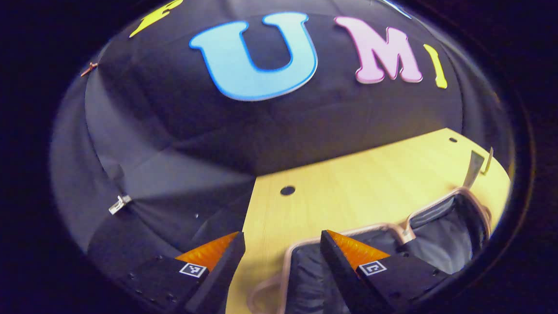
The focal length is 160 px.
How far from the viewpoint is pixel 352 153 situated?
55.3cm

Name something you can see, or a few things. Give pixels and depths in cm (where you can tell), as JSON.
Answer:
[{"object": "curved handle", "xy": [259, 302]}, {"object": "open suitcase", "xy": [436, 239]}, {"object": "tabletop", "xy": [359, 185], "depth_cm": 40.8}]

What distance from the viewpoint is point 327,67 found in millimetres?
350

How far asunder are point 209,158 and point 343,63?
57.0cm

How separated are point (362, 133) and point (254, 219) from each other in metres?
0.483

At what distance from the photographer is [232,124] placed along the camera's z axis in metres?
0.452

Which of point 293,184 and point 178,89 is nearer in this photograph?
point 178,89

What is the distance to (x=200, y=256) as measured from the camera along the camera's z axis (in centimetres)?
8.1

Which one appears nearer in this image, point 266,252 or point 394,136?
point 266,252

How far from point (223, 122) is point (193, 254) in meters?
0.429

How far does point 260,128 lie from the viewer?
0.472 m

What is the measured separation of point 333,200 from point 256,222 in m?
0.222

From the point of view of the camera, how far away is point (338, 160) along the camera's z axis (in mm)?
565

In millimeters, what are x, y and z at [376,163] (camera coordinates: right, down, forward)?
(341, 22, 468)

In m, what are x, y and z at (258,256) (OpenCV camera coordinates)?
(-0.046, 0.249, 0.277)

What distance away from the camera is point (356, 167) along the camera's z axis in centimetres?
48.8

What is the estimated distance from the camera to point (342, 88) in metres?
0.387

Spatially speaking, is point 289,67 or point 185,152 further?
point 185,152
